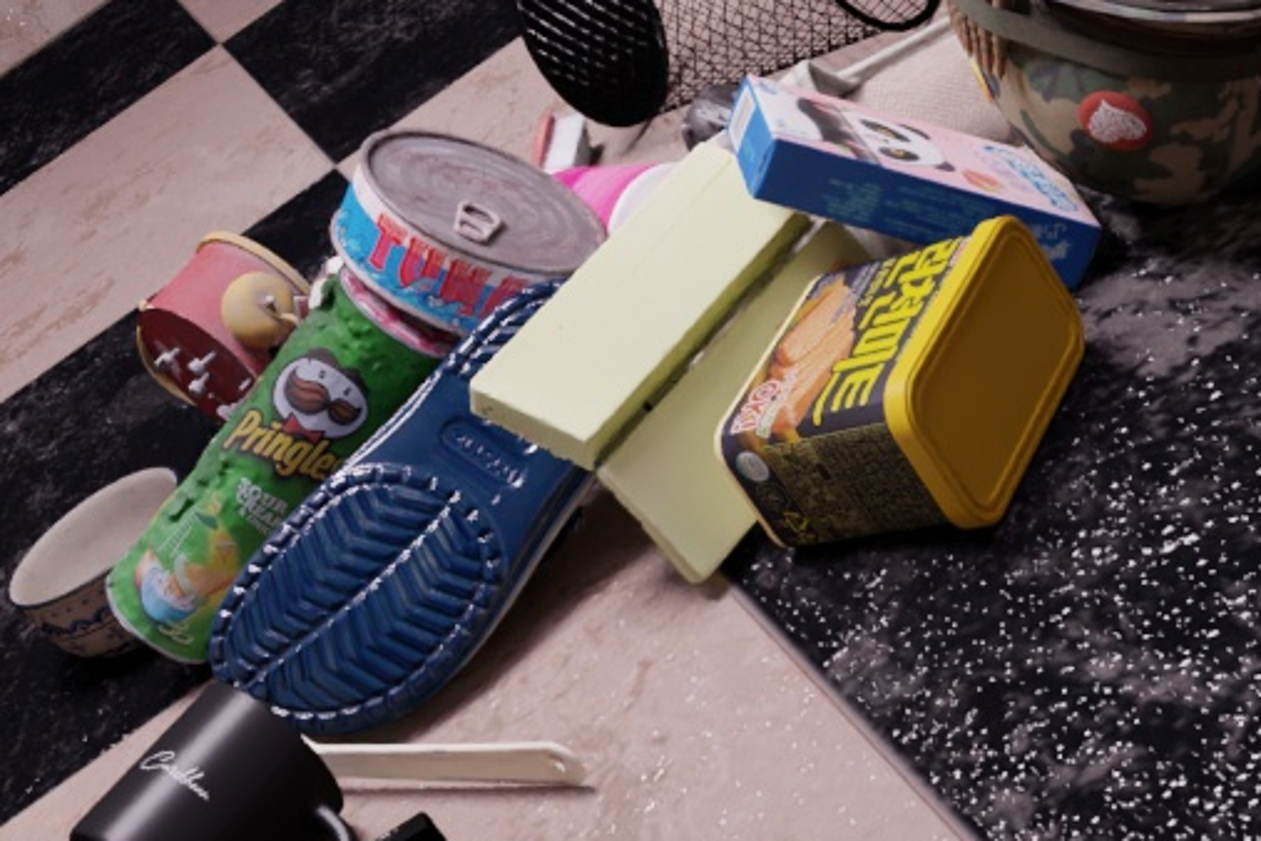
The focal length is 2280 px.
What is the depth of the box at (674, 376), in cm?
99.8
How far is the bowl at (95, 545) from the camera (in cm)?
126.1
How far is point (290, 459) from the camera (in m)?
1.10
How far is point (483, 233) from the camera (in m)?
1.09
